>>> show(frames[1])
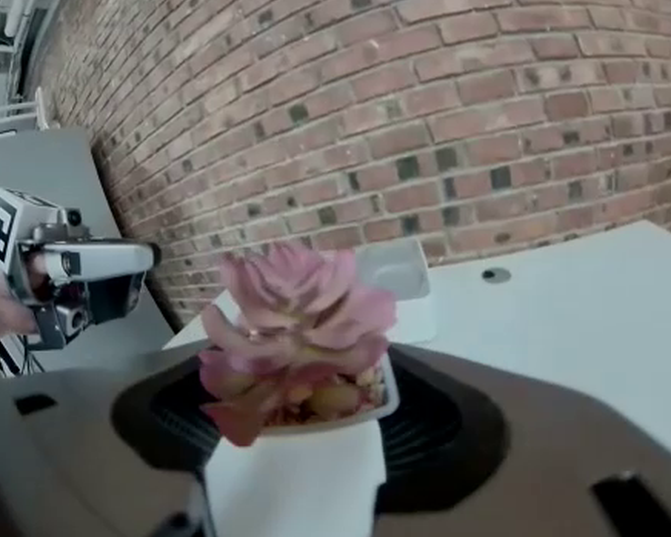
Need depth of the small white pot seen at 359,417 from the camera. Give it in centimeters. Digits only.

7.4

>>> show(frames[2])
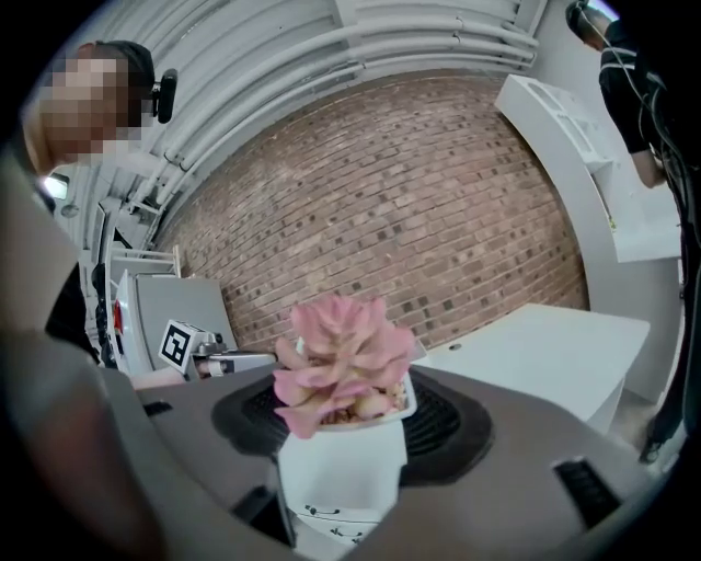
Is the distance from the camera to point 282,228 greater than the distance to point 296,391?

yes

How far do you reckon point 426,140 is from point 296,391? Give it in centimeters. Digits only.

113.5

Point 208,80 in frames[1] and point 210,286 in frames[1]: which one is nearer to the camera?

point 208,80 in frames[1]

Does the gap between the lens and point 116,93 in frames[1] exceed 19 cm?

yes

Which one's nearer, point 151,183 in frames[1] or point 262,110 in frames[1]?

point 262,110 in frames[1]

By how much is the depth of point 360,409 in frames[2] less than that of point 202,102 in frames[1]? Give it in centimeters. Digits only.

35.2

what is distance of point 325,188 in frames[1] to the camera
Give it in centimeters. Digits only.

48.2

